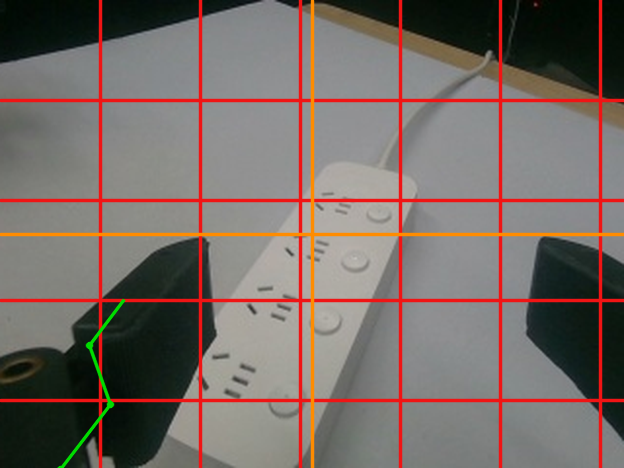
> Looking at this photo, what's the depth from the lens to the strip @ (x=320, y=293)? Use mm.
216 mm
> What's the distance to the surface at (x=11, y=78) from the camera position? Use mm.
480 mm
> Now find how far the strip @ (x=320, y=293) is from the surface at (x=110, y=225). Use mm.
174 mm
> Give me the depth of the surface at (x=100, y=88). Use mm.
460 mm
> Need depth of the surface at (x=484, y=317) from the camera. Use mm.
242 mm
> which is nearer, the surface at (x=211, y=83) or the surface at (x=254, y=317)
The surface at (x=254, y=317)
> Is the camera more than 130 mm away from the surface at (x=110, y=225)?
Yes
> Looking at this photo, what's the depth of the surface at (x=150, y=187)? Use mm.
332 mm
